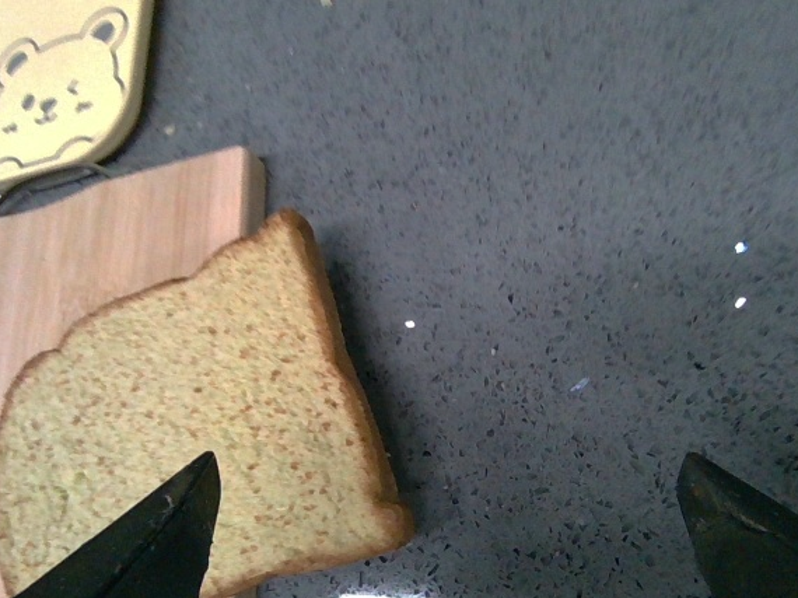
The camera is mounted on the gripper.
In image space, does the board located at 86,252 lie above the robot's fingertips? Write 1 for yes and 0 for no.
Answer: 1
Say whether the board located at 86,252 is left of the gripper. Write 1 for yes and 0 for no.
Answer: 1
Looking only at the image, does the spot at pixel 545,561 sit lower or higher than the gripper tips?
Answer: lower
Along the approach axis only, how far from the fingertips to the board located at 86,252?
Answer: 152 mm
